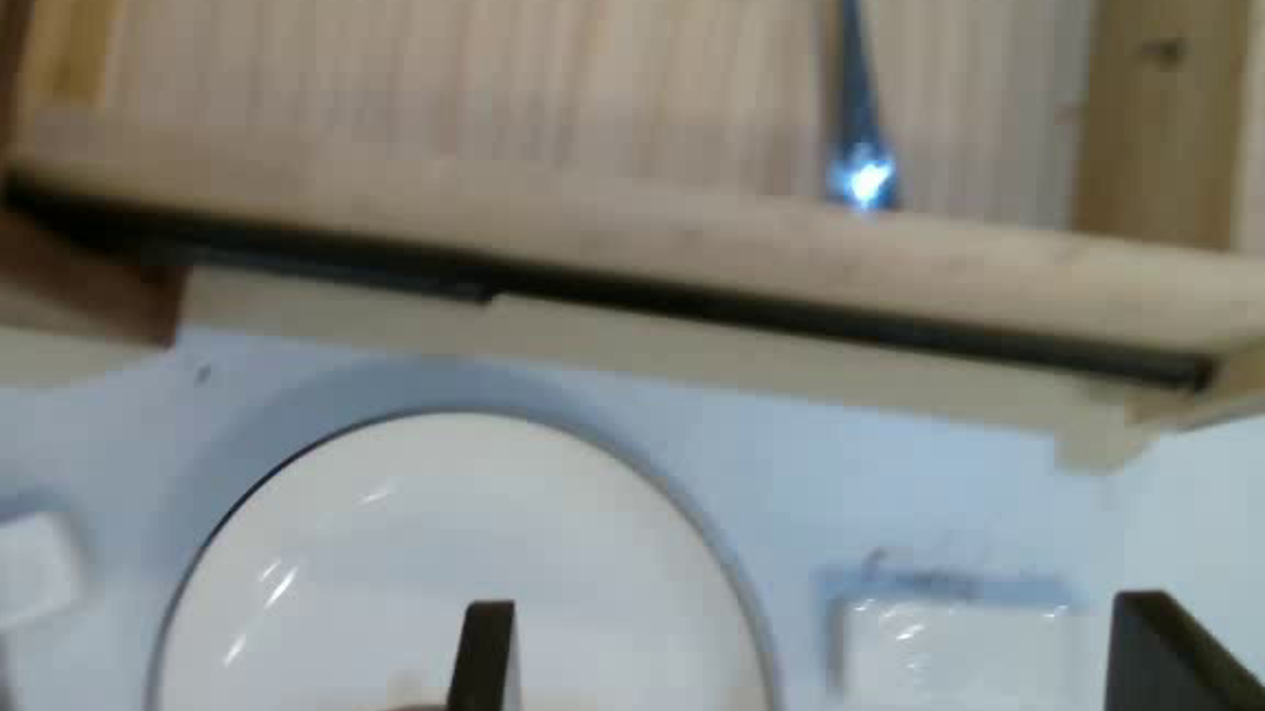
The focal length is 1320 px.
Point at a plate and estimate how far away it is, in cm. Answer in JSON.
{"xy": [315, 619], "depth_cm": 41.4}
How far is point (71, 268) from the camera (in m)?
0.358
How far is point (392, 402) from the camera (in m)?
0.426
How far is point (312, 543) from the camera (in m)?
0.412
